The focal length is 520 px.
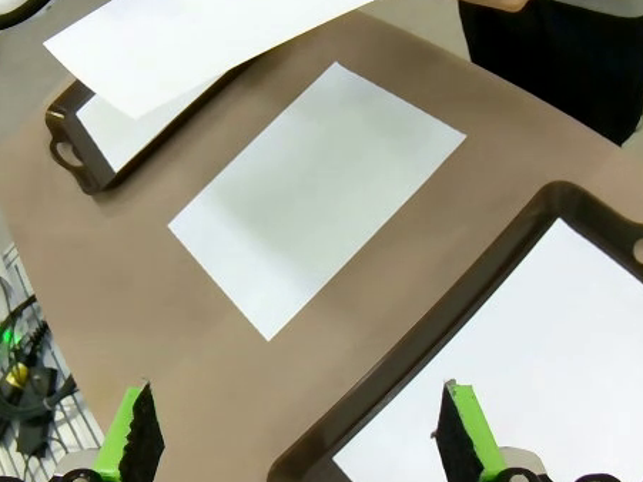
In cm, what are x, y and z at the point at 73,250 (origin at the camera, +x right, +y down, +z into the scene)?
(-33.6, 1.2, 64.4)

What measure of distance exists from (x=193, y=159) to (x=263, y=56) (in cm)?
18.1

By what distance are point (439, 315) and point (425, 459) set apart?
0.12 metres

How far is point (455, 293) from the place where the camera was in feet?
1.46

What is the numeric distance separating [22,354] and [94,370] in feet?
0.92

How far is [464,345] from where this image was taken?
427 mm

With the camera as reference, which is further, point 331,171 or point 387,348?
point 331,171

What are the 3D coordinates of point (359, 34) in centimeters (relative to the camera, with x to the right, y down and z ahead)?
(5.3, -27.4, 64.8)

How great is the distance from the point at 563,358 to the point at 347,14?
0.53 metres

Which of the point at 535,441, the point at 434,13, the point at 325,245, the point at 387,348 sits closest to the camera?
the point at 535,441

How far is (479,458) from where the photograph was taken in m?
0.10

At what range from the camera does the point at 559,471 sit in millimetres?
355

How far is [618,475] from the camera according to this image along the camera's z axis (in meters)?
0.34

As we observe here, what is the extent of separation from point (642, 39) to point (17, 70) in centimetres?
341.9

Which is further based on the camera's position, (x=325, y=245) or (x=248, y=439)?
(x=325, y=245)

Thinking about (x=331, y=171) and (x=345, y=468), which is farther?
(x=331, y=171)

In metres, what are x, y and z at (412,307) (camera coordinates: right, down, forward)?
(0.084, 0.061, 0.465)

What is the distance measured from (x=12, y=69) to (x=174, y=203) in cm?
313.8

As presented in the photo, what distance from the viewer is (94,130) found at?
0.74 metres

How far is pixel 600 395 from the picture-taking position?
36.9 centimetres

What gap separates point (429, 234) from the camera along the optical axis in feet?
1.61

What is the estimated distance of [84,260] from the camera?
0.63 meters

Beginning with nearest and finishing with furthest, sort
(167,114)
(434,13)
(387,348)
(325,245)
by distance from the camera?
(387,348) < (325,245) < (167,114) < (434,13)
